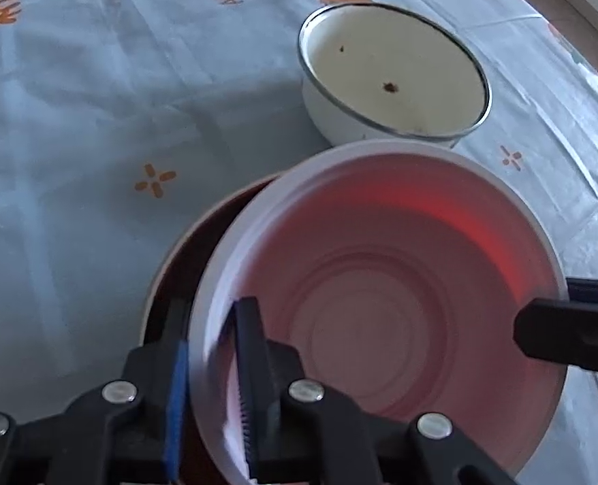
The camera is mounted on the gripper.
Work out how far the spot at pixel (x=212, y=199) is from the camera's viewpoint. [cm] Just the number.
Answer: 20
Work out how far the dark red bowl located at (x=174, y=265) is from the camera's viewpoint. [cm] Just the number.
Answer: 12
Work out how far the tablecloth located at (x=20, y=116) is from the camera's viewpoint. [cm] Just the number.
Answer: 20
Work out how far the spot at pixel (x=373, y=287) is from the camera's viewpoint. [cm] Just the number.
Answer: 15
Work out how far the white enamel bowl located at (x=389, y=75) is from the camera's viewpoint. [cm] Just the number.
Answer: 25
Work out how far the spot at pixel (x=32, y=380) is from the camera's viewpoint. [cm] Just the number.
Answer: 15
